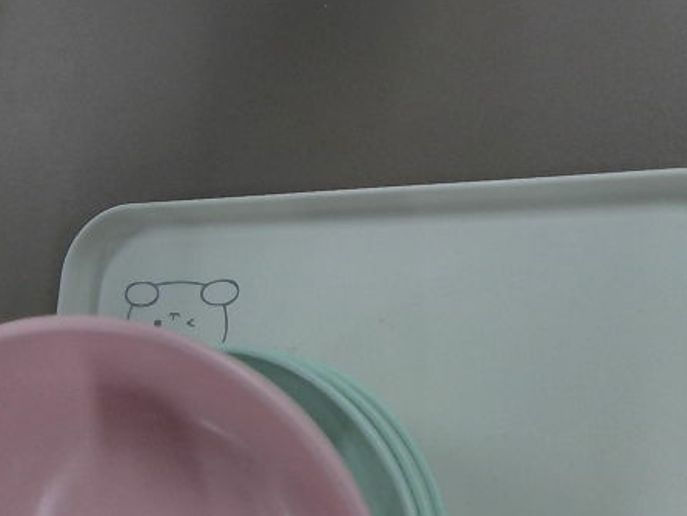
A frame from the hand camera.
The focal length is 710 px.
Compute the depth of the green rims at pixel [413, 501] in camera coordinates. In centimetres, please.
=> 27.0
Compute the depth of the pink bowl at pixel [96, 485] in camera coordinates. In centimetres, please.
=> 20.3
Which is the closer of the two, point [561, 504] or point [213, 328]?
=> point [561, 504]
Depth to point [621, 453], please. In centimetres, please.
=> 26.5
